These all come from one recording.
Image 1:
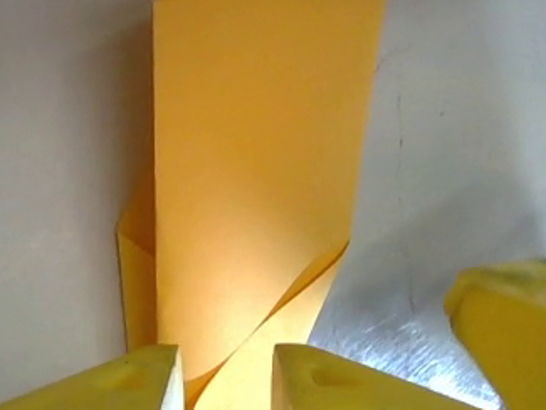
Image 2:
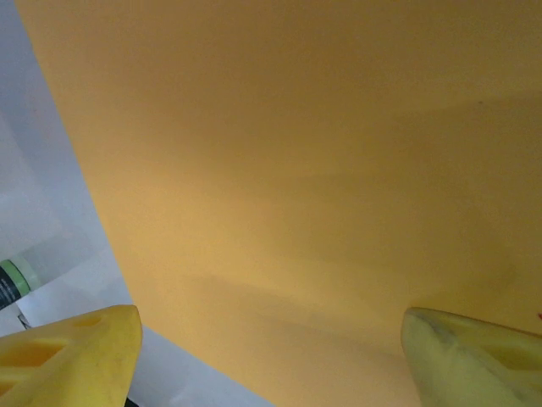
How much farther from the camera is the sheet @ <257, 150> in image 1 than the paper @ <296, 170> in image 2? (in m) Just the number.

0.079

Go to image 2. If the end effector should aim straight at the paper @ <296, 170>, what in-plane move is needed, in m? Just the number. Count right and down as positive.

(+0.006, -0.039)

